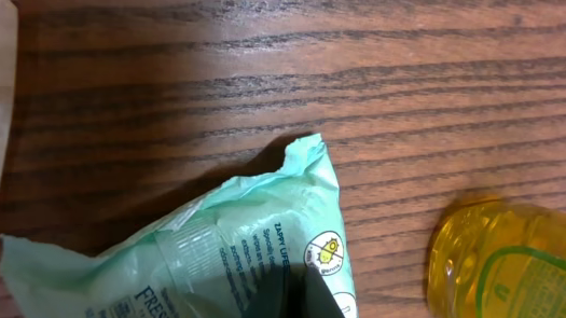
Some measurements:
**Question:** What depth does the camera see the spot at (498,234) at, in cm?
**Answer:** 11.1 centimetres

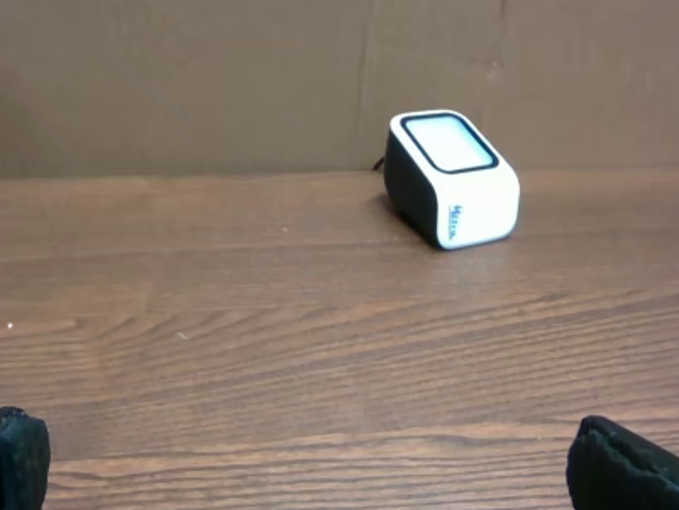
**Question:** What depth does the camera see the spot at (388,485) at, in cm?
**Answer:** 28.6 centimetres

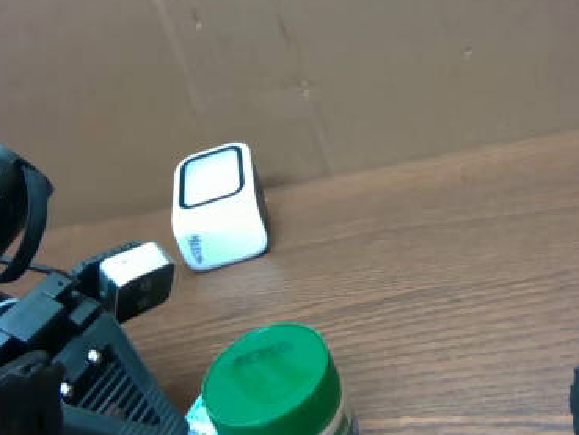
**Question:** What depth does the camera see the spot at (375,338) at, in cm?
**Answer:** 37.1 centimetres

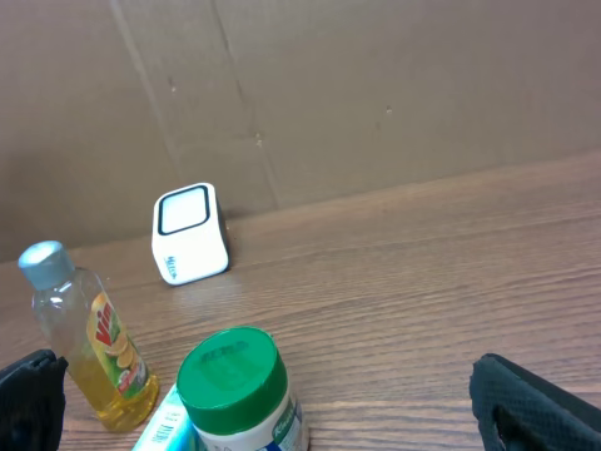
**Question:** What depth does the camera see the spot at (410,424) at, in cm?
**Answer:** 27.7 centimetres

